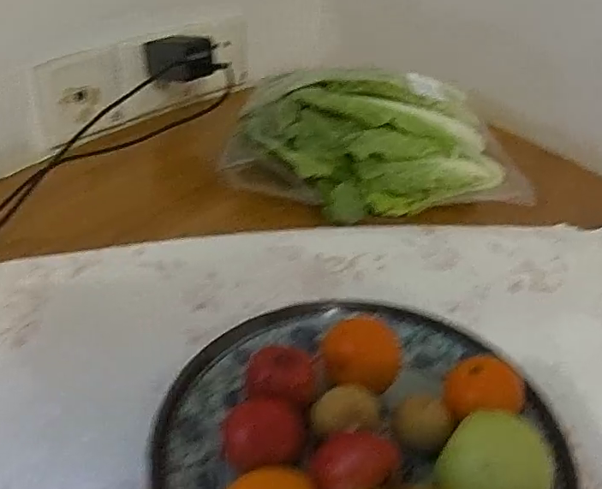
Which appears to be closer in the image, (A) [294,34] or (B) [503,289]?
(B) [503,289]

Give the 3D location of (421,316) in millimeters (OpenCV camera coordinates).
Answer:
(60, 34, 257)

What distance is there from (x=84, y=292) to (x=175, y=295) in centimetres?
5.6

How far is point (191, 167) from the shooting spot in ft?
1.451

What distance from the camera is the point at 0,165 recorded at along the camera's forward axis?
0.430 metres

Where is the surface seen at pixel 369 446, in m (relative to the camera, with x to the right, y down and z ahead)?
(0.024, 0.067, 0.168)

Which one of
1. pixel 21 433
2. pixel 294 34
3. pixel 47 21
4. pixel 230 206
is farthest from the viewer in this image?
pixel 294 34

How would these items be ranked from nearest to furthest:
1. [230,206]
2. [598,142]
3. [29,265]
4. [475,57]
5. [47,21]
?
1. [29,265]
2. [230,206]
3. [47,21]
4. [598,142]
5. [475,57]

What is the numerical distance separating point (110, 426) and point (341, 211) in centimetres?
21.9

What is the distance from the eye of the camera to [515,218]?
41.4cm

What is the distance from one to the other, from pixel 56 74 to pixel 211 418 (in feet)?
1.273

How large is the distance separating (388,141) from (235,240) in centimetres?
13.8

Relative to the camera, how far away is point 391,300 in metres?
0.299

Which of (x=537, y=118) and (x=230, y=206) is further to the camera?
(x=537, y=118)

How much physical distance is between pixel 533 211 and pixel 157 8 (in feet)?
1.363

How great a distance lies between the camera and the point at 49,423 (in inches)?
8.13

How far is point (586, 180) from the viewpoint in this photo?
20.77 inches

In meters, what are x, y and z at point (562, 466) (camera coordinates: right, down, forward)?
(0.113, 0.085, 0.188)

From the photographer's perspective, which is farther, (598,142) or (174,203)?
(598,142)

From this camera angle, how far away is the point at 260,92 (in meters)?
0.427

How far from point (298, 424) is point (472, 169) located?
27.9 cm

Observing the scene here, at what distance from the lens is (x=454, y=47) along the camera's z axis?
2.012ft

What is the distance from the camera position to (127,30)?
492mm
